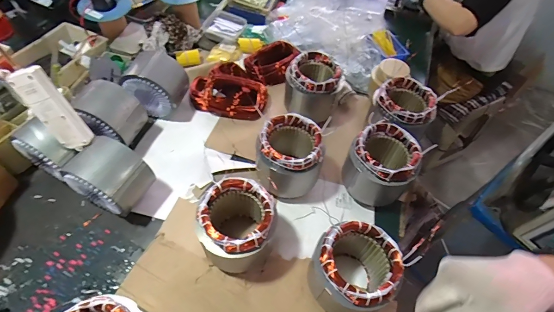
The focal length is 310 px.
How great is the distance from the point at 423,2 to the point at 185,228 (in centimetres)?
121.1

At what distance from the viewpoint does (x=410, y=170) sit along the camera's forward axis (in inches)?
26.21

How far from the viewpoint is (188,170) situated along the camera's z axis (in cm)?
81.2

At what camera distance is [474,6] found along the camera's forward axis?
1777 millimetres

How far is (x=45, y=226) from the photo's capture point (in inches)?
27.79

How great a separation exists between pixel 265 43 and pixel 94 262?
83.7cm

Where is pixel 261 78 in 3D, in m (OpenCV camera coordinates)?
(-0.051, -0.255, 1.015)

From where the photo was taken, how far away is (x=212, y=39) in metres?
1.14

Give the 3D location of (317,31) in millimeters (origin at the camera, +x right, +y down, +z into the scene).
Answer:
(141, -434, 1081)

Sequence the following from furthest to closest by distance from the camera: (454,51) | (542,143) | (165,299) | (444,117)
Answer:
1. (444,117)
2. (454,51)
3. (542,143)
4. (165,299)

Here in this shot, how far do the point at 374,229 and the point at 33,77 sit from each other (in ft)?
2.26

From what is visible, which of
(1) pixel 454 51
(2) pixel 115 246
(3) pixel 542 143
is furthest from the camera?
(1) pixel 454 51

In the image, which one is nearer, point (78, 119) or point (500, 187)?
point (78, 119)

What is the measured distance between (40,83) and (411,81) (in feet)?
2.75

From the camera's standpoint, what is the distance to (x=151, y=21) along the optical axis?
3.496 feet

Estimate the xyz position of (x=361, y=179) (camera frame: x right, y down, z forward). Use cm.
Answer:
(20.0, 5.5, 73.1)

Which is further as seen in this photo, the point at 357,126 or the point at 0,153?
the point at 357,126

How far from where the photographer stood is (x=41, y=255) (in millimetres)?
671

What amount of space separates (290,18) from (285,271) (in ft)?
3.06

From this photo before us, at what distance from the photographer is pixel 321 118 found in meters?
0.88

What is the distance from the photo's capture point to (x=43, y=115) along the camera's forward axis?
62.2 cm

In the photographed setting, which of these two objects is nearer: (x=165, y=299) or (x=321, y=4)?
(x=165, y=299)

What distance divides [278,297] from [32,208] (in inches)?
24.01
